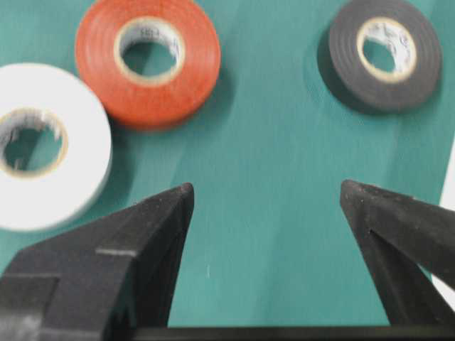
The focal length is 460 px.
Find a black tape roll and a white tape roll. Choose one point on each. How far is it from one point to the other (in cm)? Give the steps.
Black tape roll: at (386, 95), depth ≈ 26.0 cm
White tape roll: at (41, 95), depth ≈ 22.5 cm
Difference across the image ≈ 18.0 cm
Depth difference = 26.0 − 22.5 = 3.5 cm
Distance = √(difference across the image² + depth difference²) = √(18.0² + 3.5²) = 18.3 cm
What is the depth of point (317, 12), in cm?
28.5
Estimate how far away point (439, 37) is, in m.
0.30
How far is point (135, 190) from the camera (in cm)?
24.3
